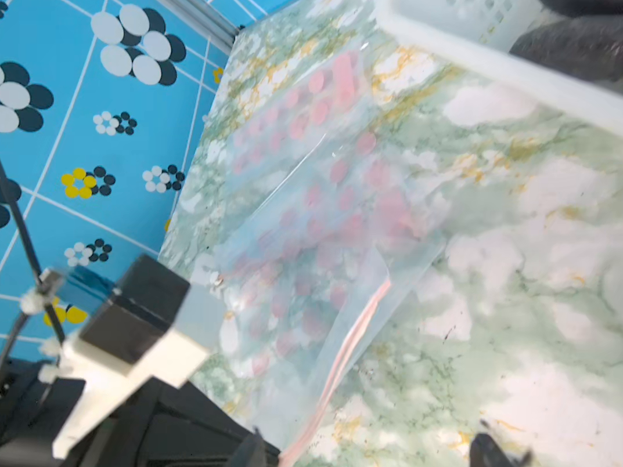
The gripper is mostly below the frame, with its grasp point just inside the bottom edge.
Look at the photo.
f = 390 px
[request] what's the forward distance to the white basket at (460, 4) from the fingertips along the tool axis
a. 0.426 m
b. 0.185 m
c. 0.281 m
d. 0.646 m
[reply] c.
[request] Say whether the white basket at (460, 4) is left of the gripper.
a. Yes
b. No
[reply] b.
